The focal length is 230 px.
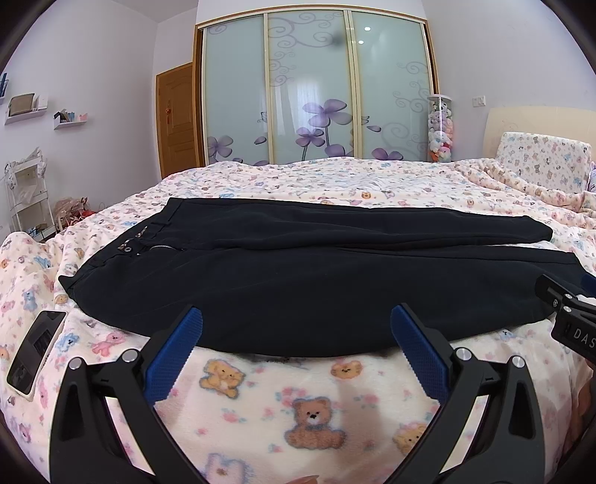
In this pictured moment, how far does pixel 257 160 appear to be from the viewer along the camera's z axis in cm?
223.9

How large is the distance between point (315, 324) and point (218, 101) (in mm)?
2533

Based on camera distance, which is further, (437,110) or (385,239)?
(437,110)

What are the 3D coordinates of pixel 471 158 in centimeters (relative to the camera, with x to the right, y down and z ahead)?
(147.4, -71.9, 142.4)

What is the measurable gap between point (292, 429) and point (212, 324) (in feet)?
0.368

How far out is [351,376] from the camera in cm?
13.5

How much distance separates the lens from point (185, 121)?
2.521 m

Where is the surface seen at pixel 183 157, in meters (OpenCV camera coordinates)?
(-1.570, -1.181, 2.721)

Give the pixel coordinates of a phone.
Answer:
(35, 350)

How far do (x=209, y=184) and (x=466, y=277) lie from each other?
2.808 ft

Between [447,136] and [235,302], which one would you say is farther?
[447,136]

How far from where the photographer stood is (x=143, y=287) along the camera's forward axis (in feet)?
0.735

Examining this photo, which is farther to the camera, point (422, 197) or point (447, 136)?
point (447, 136)

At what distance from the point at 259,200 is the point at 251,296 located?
34.4 cm

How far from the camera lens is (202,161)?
7.450 ft

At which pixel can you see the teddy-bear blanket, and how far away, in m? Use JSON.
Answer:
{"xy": [313, 410], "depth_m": 0.111}

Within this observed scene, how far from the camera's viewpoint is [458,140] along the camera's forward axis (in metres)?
1.566

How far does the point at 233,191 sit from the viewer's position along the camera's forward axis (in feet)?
2.304

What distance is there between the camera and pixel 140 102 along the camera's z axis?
7.059ft
